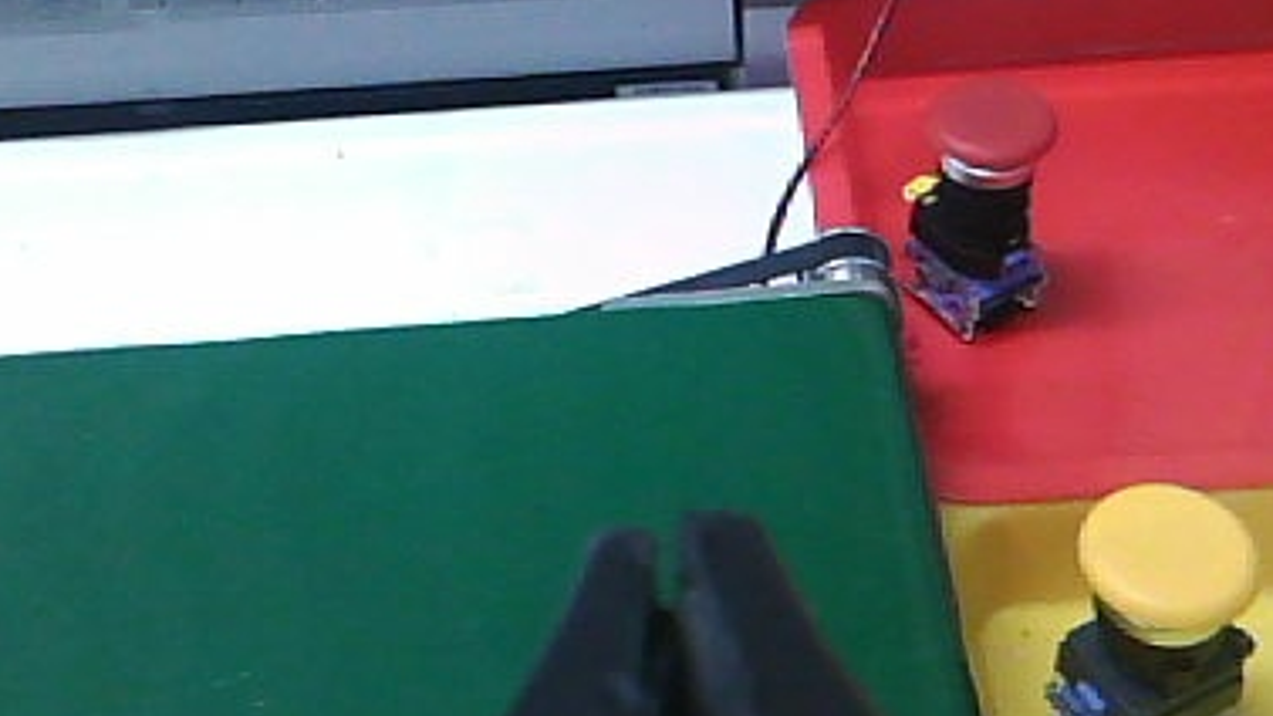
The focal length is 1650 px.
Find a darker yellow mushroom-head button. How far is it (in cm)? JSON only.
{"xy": [1166, 558], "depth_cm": 35.9}
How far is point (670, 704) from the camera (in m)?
0.091
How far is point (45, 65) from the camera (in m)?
0.629
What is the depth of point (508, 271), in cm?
56.5
